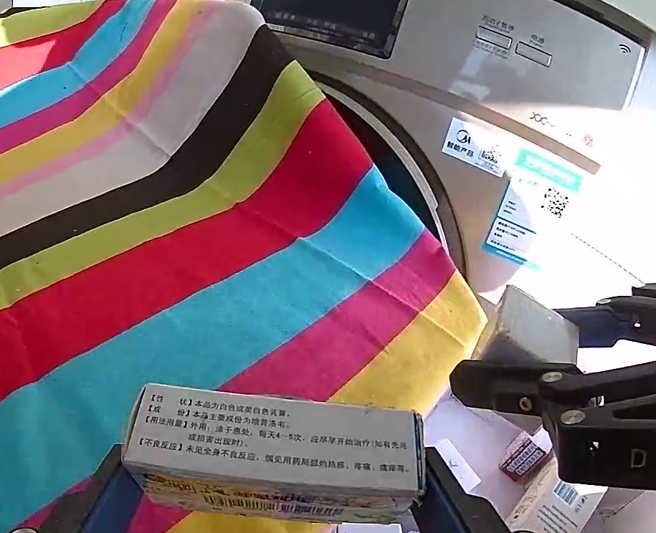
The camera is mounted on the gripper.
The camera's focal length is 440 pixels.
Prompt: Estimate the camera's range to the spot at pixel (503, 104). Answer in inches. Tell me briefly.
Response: Around 13.6 inches.

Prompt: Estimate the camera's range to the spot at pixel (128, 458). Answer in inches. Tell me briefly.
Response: Around 3.5 inches.

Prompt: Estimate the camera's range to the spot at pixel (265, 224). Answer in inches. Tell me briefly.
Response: Around 13.5 inches.

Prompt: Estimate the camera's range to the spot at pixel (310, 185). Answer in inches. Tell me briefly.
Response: Around 14.2 inches.

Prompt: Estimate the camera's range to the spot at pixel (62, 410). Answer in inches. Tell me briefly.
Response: Around 6.9 inches.

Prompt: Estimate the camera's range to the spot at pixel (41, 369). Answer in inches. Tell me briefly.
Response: Around 7.5 inches.

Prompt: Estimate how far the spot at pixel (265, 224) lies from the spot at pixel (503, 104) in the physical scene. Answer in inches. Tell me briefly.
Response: ~9.1 inches

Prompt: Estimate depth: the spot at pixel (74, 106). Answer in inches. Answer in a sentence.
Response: The spot at pixel (74, 106) sits about 15.8 inches away.

